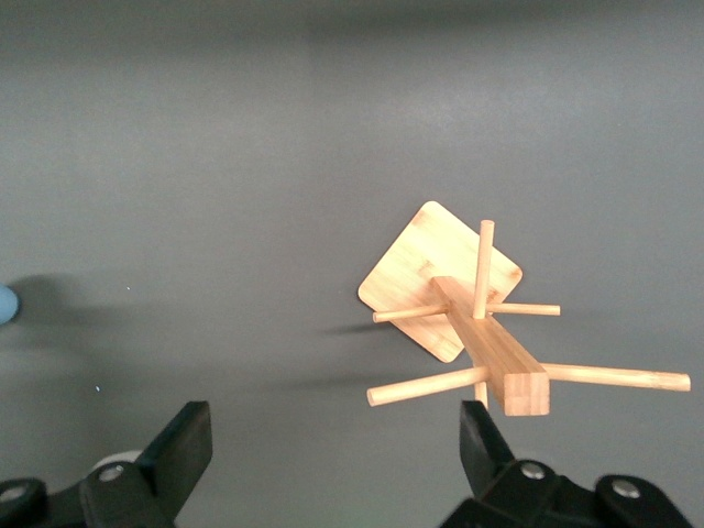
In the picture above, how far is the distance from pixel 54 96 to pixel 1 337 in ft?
1.15

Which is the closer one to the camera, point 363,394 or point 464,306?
point 464,306

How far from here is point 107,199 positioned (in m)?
0.58

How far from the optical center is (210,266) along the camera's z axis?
581 millimetres

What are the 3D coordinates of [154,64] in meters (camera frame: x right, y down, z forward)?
(-0.262, -0.263, 0.552)

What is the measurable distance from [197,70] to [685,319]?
0.72 m

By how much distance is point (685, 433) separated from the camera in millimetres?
582

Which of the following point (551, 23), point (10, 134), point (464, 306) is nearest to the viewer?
point (464, 306)

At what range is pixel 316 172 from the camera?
0.56 m

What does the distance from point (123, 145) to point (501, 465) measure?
611 millimetres

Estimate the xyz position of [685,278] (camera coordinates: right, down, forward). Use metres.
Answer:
(0.437, 0.018, 0.557)

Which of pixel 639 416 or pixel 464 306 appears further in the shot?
pixel 639 416

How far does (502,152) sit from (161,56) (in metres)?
0.46

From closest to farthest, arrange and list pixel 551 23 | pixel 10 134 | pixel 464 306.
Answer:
pixel 464 306 → pixel 551 23 → pixel 10 134

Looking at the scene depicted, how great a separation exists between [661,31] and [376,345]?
535 millimetres

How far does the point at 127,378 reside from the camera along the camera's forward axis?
606mm

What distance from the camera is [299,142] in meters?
0.56

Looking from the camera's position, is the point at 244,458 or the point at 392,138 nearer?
the point at 392,138

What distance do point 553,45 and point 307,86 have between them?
315mm

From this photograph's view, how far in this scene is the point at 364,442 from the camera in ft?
1.98

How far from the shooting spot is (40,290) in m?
0.60

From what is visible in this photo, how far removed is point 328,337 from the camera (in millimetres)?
587

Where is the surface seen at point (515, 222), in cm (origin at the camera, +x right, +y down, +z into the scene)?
(21.0, -5.6, 55.7)
